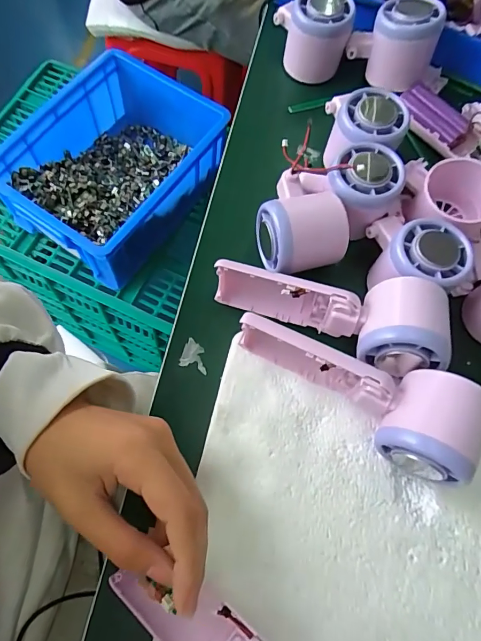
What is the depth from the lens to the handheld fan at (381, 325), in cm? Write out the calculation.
Edges: (215, 299), (450, 321)
Physical size across the line of sight ≈ 16.9 cm
Apparent size = √((450 − 215)² + (321 − 299)²) = 236 px
Focal length ≈ 410 px
Distance from the camera = focal length × physical size ÷ apparent size = 410 × 16.9 ÷ 236 = 29.4 cm
